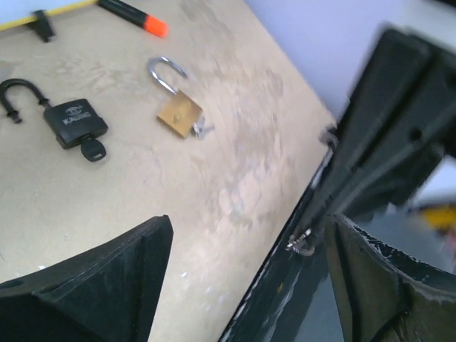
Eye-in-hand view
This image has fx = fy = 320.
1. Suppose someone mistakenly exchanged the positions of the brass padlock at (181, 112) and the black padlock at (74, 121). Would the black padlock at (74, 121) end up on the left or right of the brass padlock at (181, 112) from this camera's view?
Right
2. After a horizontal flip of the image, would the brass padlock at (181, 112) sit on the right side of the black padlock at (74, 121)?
No
